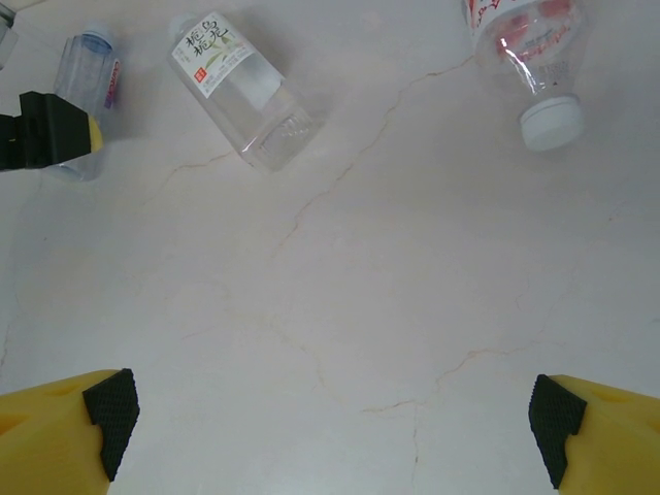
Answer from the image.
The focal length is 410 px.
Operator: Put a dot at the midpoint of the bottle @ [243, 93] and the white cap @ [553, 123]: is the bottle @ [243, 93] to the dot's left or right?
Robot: Left.
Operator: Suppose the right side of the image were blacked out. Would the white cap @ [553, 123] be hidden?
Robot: Yes.
